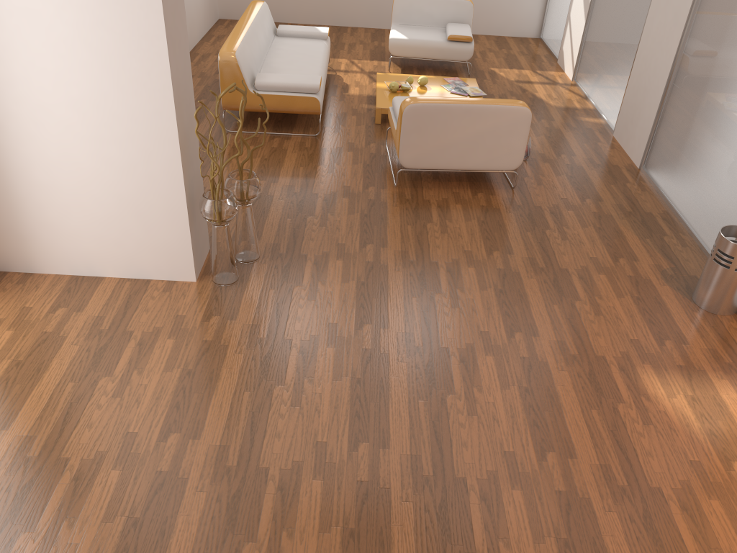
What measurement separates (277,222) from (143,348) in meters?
1.38

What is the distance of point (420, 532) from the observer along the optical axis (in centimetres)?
238

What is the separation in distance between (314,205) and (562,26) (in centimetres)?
482

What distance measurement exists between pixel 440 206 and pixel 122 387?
2.49m

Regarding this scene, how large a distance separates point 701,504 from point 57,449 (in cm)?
261

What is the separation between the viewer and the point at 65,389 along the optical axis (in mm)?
2879

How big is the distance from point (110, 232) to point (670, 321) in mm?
3101

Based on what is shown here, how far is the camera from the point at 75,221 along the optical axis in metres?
3.39

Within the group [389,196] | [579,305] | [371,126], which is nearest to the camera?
[579,305]

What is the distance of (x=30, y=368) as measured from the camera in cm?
297

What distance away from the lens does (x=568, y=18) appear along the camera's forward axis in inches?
288

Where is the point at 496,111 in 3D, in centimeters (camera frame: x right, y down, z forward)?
(88, -113, 438)

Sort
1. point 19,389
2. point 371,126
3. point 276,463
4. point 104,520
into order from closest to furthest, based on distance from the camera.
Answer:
point 104,520 → point 276,463 → point 19,389 → point 371,126

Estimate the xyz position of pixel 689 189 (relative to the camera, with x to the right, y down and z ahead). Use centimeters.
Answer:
(222, -60, 442)

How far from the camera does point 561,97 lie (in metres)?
6.58

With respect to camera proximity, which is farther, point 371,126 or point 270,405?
point 371,126

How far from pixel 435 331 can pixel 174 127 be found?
1659mm

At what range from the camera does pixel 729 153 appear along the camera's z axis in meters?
3.96

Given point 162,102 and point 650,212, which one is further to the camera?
point 650,212

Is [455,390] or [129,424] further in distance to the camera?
[455,390]

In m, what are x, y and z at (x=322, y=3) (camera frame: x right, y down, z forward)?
(-0.61, -3.56, 8.35)

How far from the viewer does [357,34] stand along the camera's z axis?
8.18 metres

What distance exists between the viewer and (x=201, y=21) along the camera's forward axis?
25.0ft
